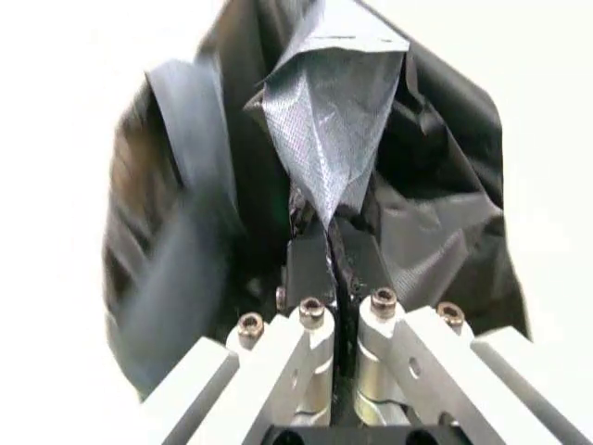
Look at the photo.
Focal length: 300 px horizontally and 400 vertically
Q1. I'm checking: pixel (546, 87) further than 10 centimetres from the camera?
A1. yes

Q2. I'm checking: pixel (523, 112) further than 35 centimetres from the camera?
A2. no

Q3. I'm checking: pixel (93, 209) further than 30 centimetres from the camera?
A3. yes

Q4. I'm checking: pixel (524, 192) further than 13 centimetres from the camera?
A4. yes

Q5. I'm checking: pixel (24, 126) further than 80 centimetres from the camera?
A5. no

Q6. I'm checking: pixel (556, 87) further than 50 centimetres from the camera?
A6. no

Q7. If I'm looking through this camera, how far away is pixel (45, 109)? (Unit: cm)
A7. 34.8

